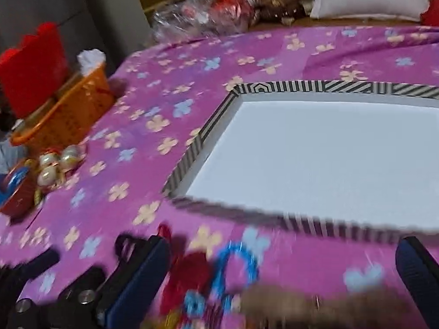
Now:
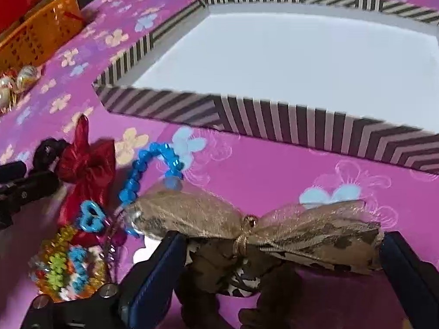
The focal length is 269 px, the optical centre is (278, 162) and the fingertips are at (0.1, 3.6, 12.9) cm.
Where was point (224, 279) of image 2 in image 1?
out of view
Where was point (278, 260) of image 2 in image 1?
[335, 322]
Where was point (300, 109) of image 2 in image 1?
[341, 225]
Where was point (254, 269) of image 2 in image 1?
out of view
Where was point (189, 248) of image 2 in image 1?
[278, 322]
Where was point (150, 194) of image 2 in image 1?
[239, 285]
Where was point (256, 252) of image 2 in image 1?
[321, 320]
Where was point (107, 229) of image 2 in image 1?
[208, 311]
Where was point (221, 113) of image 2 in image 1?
[282, 223]
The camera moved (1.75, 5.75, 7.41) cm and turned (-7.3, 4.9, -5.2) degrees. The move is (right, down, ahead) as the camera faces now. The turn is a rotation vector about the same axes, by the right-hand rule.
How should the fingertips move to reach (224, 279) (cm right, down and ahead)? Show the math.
Same point in image 1: out of view, so can't triangulate
Estimated depth ≈ 11.8 cm
Right of the camera ≈ -2.6 cm
Down from the camera ≈ 5.6 cm
Offset = (right, down, depth) - fingertips = (-2.6, 5.6, 11.8) - (0.1, 3.6, 12.9) = (-2.7, 2.0, -1.1) cm
If I closed now, would that point be between the fingertips? maybe
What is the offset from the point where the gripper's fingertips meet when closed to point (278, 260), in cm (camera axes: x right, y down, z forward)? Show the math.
Same point in image 1: (335, 322)
Lens distortion: too large to triangulate
Estimated depth ≈ 11.6 cm
Right of the camera ≈ 0.0 cm
Down from the camera ≈ 4.4 cm
Offset = (right, down, depth) - fingertips = (0.0, 4.4, 11.6) - (0.1, 3.6, 12.9) = (-0.1, 0.8, -1.3) cm
If I closed now, would that point be between the fingertips? yes
